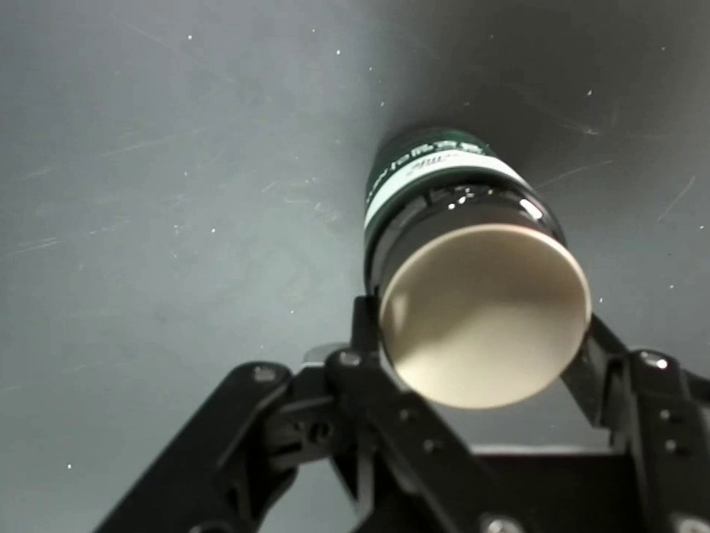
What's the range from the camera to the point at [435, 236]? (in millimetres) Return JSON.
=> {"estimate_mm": 142}
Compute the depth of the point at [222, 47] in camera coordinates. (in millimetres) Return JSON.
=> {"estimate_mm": 242}
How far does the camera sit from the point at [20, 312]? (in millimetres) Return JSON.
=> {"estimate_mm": 298}
